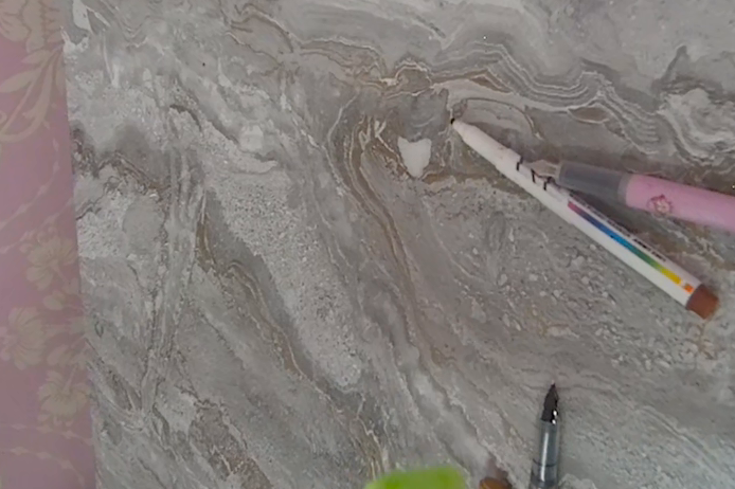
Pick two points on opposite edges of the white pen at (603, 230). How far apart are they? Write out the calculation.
Actual span: about 12.9 cm
Endpoints: (451, 123), (714, 309)
Span in pixels = sqrt((714 - 451)^2 + (309 - 123)^2) = 322 px
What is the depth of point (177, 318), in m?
0.501
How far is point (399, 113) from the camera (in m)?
0.348
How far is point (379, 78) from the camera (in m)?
0.354
